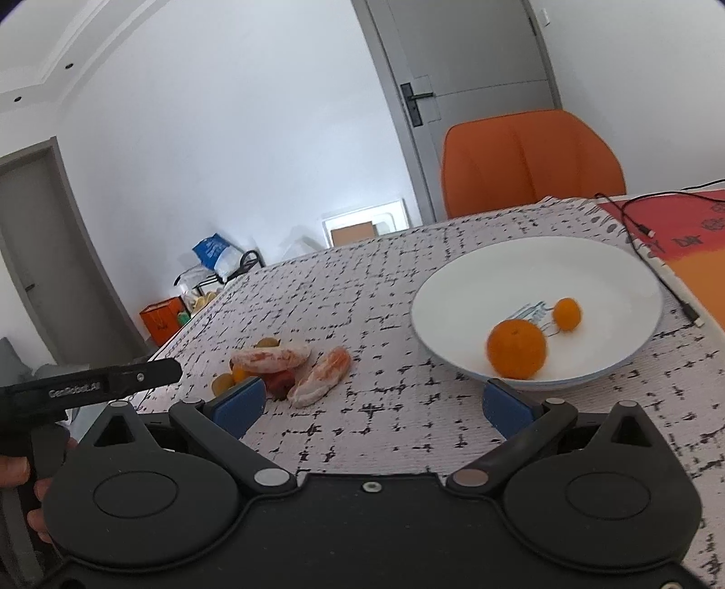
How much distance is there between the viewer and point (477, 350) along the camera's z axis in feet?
0.821

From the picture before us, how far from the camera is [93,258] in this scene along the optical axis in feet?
6.665

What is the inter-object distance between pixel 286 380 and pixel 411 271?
0.214 metres

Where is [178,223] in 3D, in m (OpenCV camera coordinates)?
(-1.316, -0.515, 1.991)

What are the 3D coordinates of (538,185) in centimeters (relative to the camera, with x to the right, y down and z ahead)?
(40.8, -28.0, 73.0)

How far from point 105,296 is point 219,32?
2119mm

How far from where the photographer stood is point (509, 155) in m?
0.722

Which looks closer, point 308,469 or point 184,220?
point 308,469

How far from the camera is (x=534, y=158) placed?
0.717 meters

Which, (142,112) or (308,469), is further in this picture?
(142,112)

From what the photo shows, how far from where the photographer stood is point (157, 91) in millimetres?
1538

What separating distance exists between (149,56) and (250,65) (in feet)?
2.757

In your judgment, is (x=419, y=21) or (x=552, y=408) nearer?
(x=552, y=408)

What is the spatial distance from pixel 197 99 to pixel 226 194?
0.643 metres

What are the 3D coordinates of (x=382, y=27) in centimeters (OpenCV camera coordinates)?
(5.1, -135.4, 128.3)

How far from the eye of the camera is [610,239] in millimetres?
331

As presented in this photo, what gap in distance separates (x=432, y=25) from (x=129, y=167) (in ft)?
6.990

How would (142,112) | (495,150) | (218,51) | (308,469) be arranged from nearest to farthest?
(308,469) → (495,150) → (218,51) → (142,112)

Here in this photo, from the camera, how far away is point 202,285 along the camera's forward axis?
204.8cm

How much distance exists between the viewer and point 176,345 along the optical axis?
452mm

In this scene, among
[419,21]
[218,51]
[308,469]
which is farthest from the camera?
[218,51]

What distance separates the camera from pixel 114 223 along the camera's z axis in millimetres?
2040

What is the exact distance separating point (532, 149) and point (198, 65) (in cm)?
190.4
